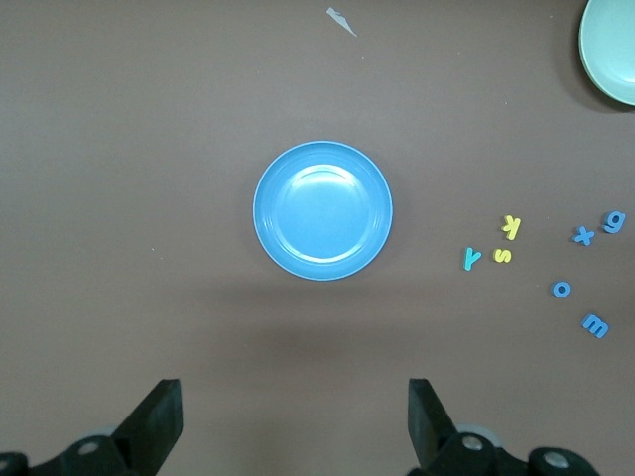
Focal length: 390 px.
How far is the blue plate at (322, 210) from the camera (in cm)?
55.3
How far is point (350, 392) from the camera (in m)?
0.603
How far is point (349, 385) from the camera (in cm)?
60.2
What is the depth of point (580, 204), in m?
0.569
